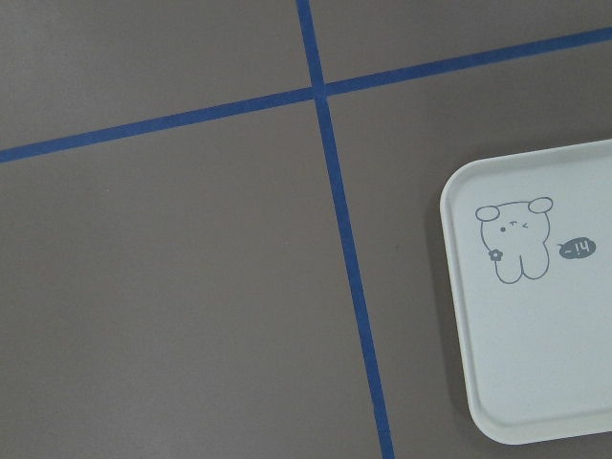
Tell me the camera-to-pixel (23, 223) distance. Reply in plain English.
Measured from the camera, pixel (23, 223) is 0.362 meters away.
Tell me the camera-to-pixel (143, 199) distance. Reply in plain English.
Measured from the camera, pixel (143, 199) is 0.358 meters away.
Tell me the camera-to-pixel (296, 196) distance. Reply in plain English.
Measured from the camera, pixel (296, 196) is 0.354 meters away.
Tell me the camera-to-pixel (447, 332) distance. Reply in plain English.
Measured from the camera, pixel (447, 332) is 0.354 meters away.
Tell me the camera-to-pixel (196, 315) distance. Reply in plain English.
Measured from the camera, pixel (196, 315) is 0.360 meters away.
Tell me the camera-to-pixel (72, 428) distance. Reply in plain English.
Measured from the camera, pixel (72, 428) is 0.366 meters away.
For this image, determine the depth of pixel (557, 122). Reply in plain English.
The z-distance from the camera to pixel (557, 122) is 0.345 meters.
